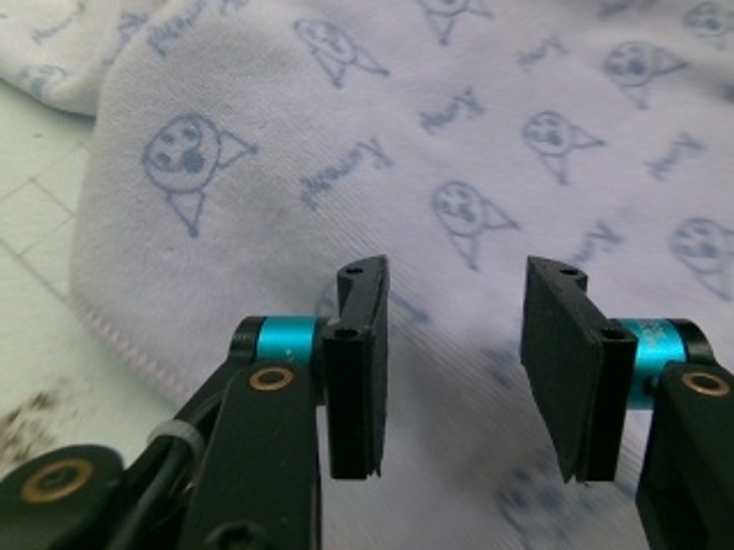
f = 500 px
Distance, the spot at pixel 510,448 to the spot at pixel 432,390 (cm)?

2.1 cm

Distance, the spot at pixel 563,443 to the spot at pixel 492,115 (cm)?

12.4 cm

Distance, the spot at pixel 301,425 to the spot at pixel 129,324 (cm)?

7.0 cm

Tell me the distance from the viewpoint to the spot at pixel 492,115. Report lengths in cm.

16.9 cm

Checking: how far is the spot at pixel 432,390 from my camera right now (cm)?

11.2 cm

